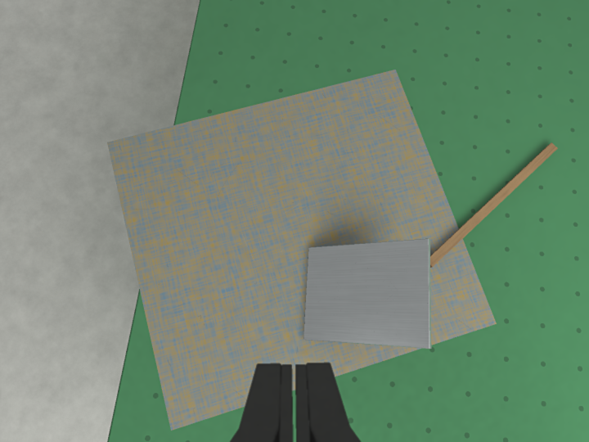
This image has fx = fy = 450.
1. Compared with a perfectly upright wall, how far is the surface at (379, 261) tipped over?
around 51°
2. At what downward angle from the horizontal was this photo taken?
around 76°
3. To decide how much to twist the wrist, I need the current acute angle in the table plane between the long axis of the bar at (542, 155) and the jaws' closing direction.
around 41°
